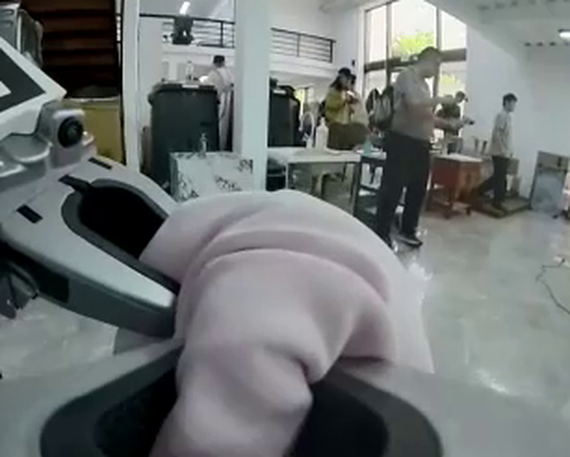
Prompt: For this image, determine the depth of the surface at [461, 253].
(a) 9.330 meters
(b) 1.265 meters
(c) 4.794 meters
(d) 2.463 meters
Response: (d) 2.463 meters

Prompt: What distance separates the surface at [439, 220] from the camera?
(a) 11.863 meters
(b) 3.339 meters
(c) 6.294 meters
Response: (b) 3.339 meters

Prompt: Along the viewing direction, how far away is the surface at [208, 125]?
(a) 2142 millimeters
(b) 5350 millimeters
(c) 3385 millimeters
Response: (a) 2142 millimeters

